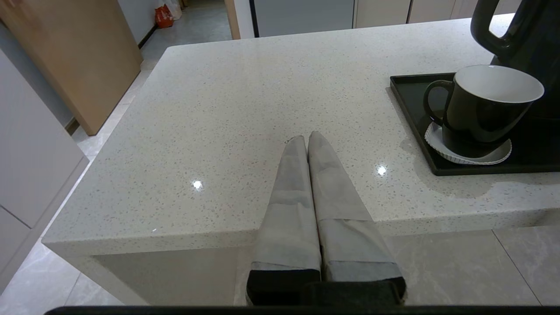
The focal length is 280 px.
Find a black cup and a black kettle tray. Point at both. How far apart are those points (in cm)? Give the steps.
Black cup: at (495, 91), depth ≈ 35.9 cm
Black kettle tray: at (533, 158), depth ≈ 38.2 cm
Difference across the image ≈ 11.1 cm
Depth difference = 38.2 − 35.9 = 2.3 cm
Straight-line distance = √(difference across the image² + depth difference²) = √(11.1² + 2.3²) = 11.3 cm
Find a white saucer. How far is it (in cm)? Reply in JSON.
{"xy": [498, 155], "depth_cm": 36.4}
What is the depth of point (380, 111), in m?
0.496
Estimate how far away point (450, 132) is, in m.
0.377
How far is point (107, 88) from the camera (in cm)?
233.2
